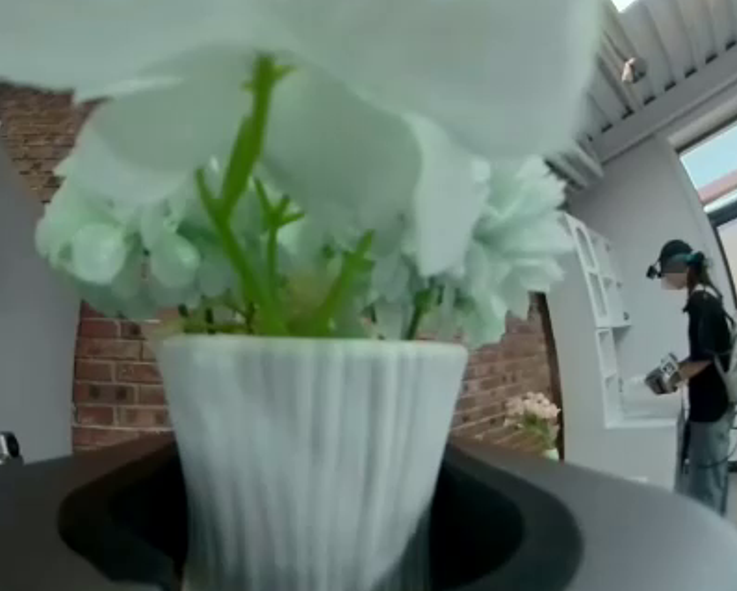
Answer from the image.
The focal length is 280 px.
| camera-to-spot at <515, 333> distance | 1.43 meters |
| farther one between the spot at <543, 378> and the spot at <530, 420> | the spot at <543, 378> |
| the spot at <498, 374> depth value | 1.28 meters |
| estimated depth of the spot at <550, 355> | 1.58 meters |
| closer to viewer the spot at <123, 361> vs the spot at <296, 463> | the spot at <296, 463> |
